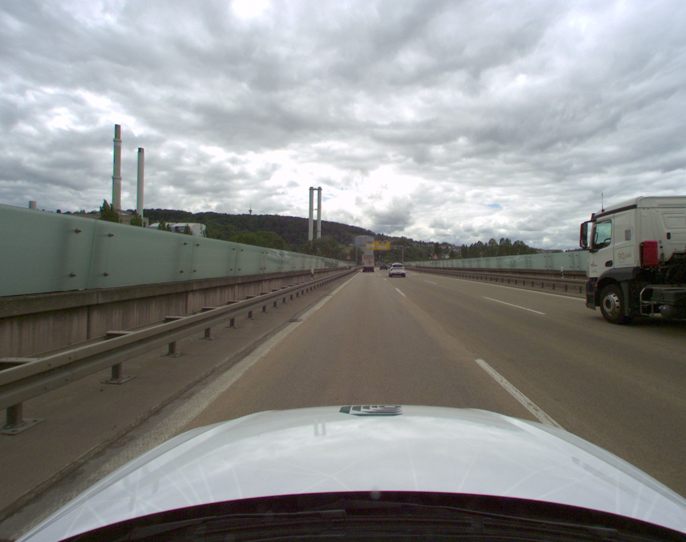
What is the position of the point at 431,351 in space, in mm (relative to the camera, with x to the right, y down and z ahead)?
(1551, 1382, 6477)

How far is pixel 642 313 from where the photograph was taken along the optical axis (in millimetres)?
8026

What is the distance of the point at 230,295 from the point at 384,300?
7135mm

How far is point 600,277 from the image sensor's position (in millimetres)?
9793

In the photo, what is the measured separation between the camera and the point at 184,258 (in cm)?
846

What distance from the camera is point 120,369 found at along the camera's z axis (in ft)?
16.4

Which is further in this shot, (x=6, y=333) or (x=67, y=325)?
(x=67, y=325)

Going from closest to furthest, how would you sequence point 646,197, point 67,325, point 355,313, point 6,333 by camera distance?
point 6,333 → point 67,325 → point 646,197 → point 355,313

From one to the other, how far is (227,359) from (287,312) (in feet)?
18.6

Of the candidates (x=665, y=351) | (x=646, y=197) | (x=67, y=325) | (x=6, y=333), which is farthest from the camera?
(x=646, y=197)

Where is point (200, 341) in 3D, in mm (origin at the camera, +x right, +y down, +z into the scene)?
(-2662, 1314, 7338)

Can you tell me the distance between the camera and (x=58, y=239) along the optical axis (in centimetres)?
510

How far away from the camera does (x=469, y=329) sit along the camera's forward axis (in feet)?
28.1

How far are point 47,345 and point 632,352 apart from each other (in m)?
8.69

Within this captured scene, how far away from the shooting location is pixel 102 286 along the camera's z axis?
607cm

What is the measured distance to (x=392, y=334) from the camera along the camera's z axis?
815cm

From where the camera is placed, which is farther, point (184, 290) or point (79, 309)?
point (184, 290)

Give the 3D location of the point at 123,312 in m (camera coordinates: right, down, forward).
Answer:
(-3.61, 0.68, 6.53)

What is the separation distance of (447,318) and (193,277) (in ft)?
21.6

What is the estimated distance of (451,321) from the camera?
9.95 m

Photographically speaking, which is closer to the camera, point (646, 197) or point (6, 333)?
point (6, 333)

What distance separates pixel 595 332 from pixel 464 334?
9.31 ft

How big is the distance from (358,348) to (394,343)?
773mm
